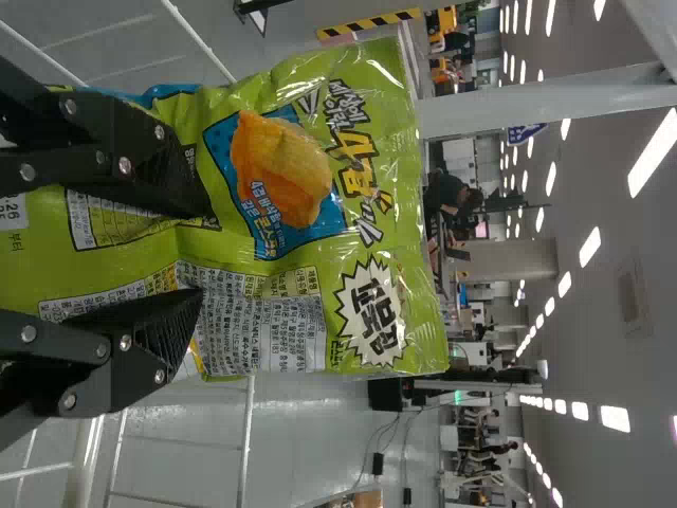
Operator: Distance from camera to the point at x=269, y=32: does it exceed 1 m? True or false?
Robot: true
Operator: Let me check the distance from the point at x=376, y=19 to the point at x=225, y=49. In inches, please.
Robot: Just about 54.4 in.
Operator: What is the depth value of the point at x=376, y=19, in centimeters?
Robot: 305.8 cm.
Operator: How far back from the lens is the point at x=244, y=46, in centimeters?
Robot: It's about 235.4 cm away.
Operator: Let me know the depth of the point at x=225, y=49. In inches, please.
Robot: 86.4 in, roughly.
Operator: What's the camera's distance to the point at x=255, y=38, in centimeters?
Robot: Somewhere near 246.2 cm.
